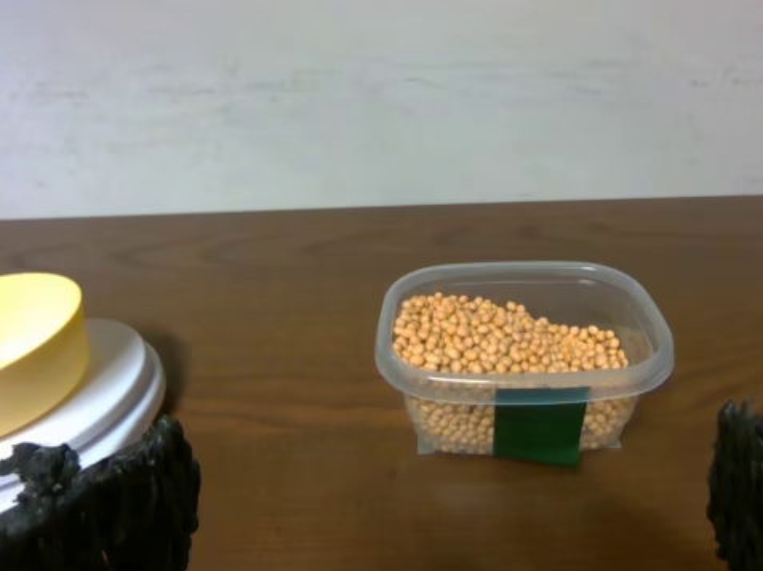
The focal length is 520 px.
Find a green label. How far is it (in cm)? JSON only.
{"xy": [538, 429], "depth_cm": 26.8}
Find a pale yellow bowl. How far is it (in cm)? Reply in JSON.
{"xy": [11, 338], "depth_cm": 32.1}
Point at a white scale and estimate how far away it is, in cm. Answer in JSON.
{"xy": [101, 418], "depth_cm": 28.4}
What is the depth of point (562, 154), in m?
0.577
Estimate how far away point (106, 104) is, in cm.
53.9
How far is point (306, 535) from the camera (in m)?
0.262
